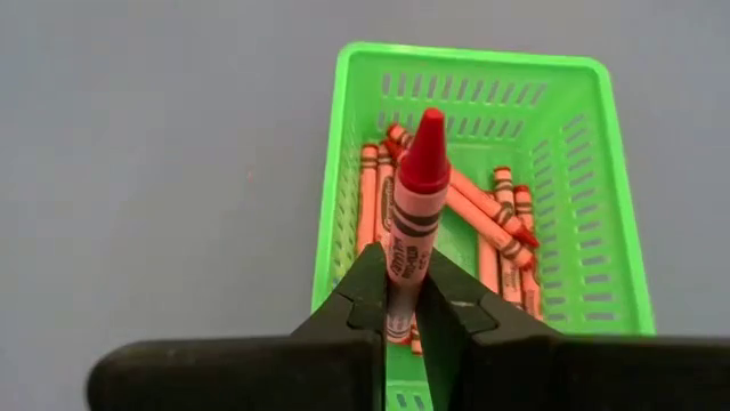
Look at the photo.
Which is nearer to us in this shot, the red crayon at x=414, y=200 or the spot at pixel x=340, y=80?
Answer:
the red crayon at x=414, y=200
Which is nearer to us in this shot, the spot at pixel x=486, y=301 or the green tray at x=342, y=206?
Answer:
the spot at pixel x=486, y=301
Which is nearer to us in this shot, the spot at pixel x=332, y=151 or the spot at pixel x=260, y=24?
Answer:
the spot at pixel x=332, y=151
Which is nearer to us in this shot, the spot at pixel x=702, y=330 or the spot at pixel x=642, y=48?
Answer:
the spot at pixel x=702, y=330
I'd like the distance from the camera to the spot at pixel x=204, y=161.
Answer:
0.202 meters
